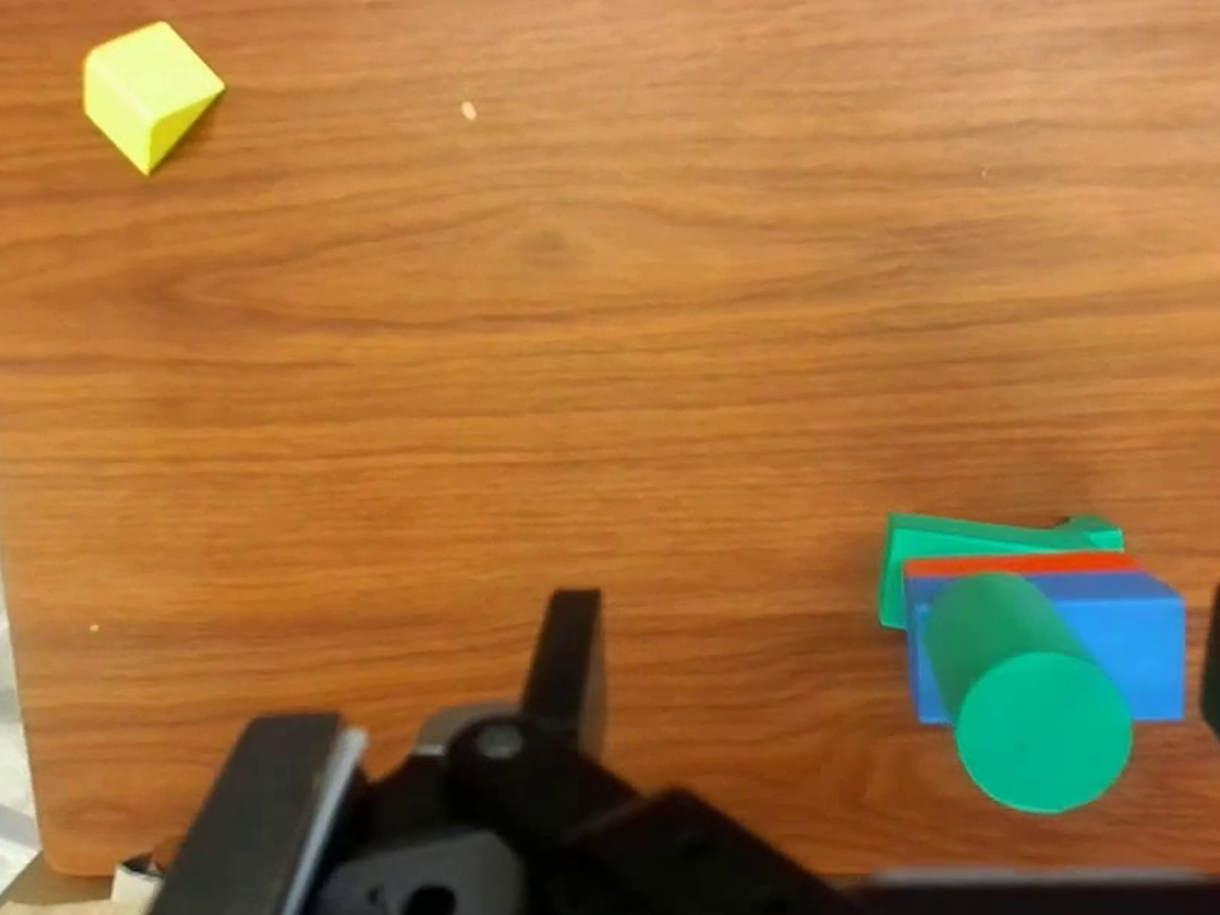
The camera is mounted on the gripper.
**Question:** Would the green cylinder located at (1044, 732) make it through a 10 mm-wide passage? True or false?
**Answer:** false

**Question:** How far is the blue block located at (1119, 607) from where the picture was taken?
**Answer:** 252 mm, roughly.

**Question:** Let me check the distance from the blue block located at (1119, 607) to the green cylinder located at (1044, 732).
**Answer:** Estimated: 58 mm.

